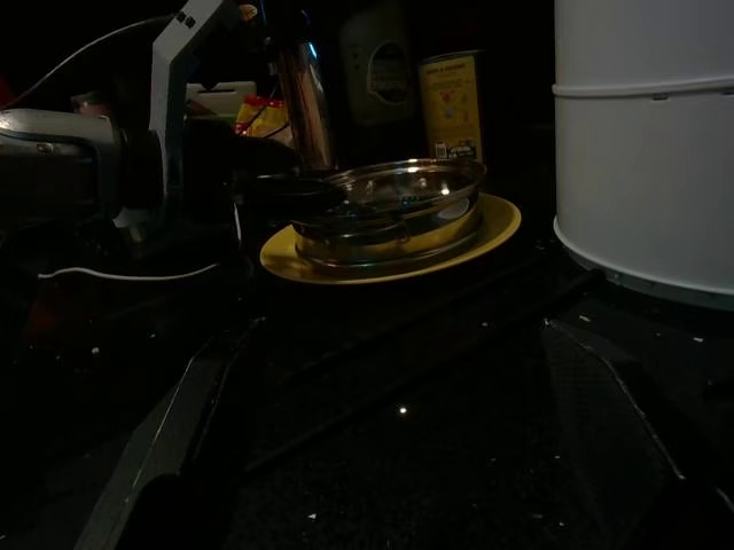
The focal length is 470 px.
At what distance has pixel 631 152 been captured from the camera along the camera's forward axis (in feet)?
0.794

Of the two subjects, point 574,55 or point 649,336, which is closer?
point 649,336

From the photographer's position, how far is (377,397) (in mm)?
218

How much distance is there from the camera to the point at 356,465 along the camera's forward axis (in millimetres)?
184

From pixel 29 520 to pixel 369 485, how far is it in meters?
0.140

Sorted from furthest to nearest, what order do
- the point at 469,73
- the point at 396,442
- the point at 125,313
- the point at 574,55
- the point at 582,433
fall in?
the point at 469,73 → the point at 125,313 → the point at 574,55 → the point at 396,442 → the point at 582,433

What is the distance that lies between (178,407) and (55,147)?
235mm

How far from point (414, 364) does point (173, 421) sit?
181 mm

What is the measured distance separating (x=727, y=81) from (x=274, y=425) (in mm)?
249

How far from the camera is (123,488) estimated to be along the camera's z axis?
6.3 centimetres

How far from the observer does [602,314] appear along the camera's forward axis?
254 mm

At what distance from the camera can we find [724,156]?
8.19 inches

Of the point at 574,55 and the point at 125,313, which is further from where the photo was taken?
the point at 125,313

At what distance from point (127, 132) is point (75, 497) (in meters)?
0.192

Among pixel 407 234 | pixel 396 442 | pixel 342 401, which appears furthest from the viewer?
pixel 407 234

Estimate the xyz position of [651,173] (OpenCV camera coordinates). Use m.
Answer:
(0.147, -0.048, 0.235)

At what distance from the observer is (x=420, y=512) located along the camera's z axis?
0.522ft

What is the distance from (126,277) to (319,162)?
0.256 meters

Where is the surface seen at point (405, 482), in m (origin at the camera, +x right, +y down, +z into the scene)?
(0.015, 0.081, 0.172)

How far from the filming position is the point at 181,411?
7.3 centimetres

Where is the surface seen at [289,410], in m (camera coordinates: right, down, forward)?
(-0.036, 0.069, 0.223)

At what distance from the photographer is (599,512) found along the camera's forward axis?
0.269 feet
